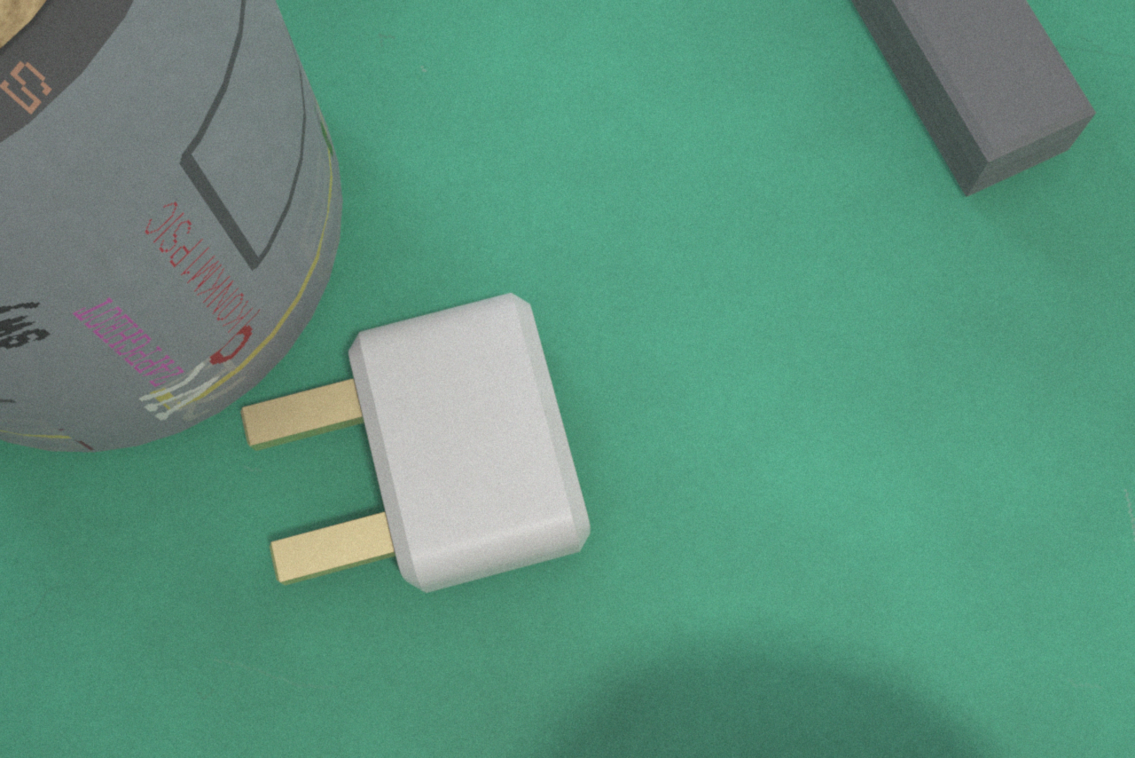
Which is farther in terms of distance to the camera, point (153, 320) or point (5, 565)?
point (5, 565)

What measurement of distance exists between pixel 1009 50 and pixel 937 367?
0.171ft

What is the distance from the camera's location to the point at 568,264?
9.77 inches

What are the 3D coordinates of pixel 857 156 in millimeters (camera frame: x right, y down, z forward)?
(49, -38, 252)

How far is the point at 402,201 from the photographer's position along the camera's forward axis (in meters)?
0.252

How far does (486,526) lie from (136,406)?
54 mm

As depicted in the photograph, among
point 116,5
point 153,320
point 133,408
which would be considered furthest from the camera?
point 133,408

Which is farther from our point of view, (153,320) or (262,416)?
(262,416)

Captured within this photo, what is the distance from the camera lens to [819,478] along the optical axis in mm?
238

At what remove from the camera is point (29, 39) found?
0.460 feet

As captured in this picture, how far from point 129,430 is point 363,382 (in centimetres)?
3.7

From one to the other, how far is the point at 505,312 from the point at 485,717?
0.206ft

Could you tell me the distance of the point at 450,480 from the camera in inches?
8.76

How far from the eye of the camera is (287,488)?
0.784 ft

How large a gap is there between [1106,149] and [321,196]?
13.2 cm

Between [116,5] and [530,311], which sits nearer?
[116,5]

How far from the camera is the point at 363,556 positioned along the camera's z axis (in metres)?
0.226

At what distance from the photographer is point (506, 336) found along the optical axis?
22.8 cm

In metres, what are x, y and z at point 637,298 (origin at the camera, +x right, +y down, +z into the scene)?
(0.012, -0.013, 0.246)

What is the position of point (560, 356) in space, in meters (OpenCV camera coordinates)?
(-0.001, -0.004, 0.244)

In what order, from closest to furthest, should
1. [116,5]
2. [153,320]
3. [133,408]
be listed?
[116,5], [153,320], [133,408]

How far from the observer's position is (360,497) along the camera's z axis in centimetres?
23.8

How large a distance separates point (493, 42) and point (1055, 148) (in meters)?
0.097
